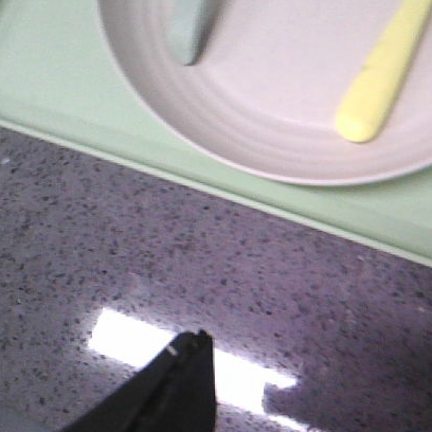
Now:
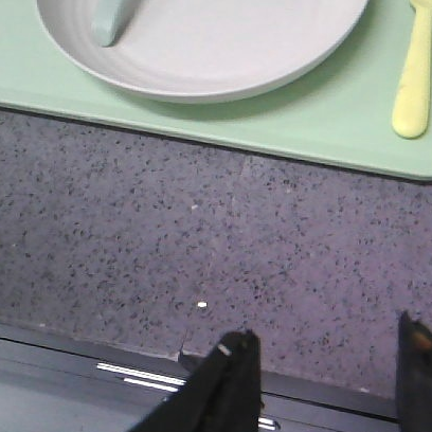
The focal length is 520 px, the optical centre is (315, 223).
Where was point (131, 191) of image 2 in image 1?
[222, 281]
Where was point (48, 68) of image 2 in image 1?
[121, 88]
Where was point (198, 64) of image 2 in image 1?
[313, 100]
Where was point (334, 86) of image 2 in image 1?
out of view
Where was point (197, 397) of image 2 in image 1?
on the gripper
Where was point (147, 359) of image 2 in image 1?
out of view
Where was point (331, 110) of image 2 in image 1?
out of view
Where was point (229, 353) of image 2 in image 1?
on the gripper
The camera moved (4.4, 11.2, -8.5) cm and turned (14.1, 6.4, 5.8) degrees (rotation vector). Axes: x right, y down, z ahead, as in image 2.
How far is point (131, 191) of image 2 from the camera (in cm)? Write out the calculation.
Match in image 1: (222, 281)
Lens distortion: small
Corrected for the turn = (222, 281) rotated by (-14.1, -6.4, -5.8) degrees = (166, 434)
Parallax in y = 434 - 191 = 243 px
Pixels from centre = 434 - 223 = 211 px
Depth = (focal length * move down - pixels from centre * move ahead) / parallax = (520 * 11.2 - 211 * (-8.5)) / 243 = (5824 - (-1793.5)) / 243 = 7617.5 / 243 = 31.3 cm
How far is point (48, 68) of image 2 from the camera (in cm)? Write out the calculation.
Match in image 1: (121, 88)
Lens distortion: small
Corrected for the turn = (121, 88) rotated by (-14.1, -6.4, -5.8) degrees = (52, 239)
Parallax in y = 239 - 68 = 171 px
Pixels from centre = 239 - 223 = 16 px
Depth = (focal length * move down - pixels from centre * move ahead) / parallax = (520 * 11.2 - 16 * (-8.5)) / 171 = (5824 - (-136)) / 171 = 5960 / 171 = 34.9 cm
